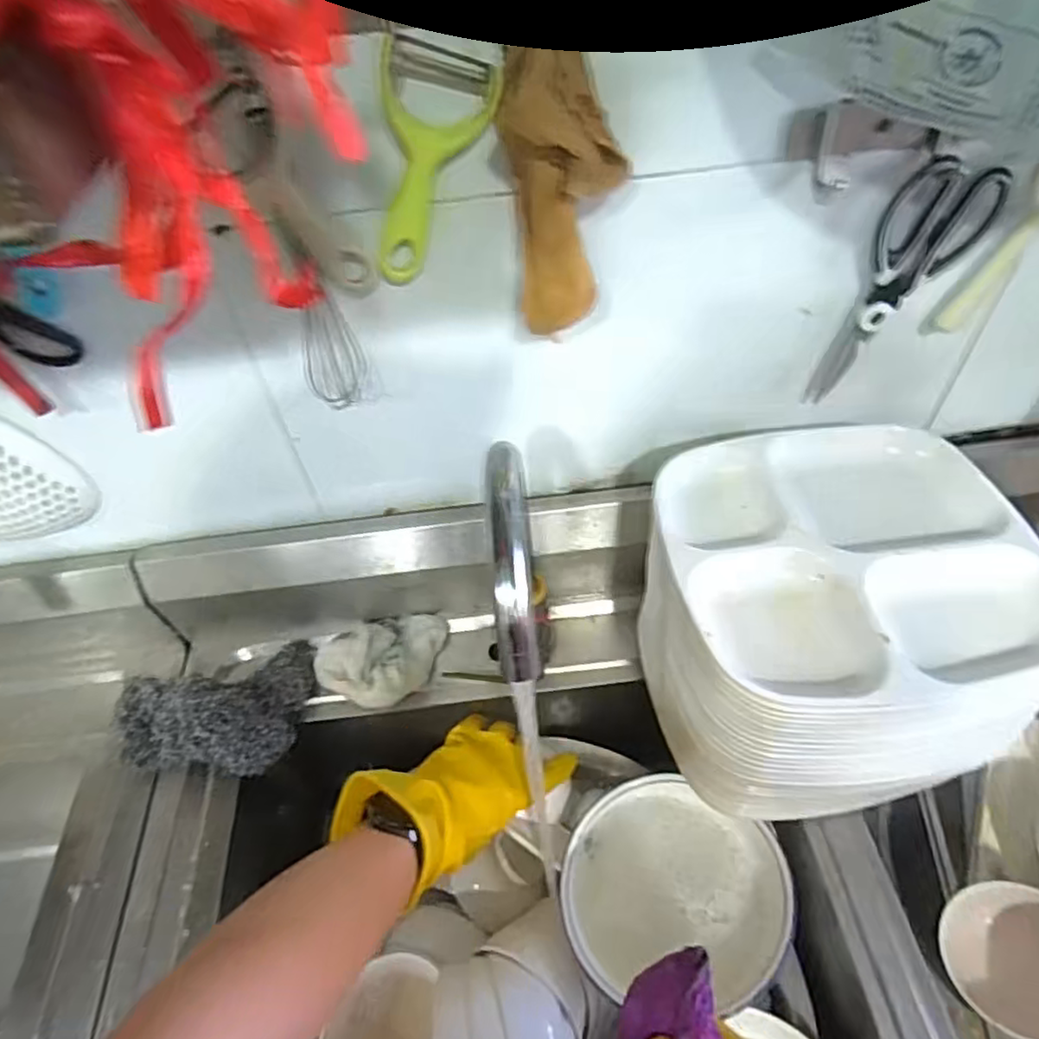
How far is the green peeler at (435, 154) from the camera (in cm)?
40.3
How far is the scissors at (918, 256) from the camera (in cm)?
49.5
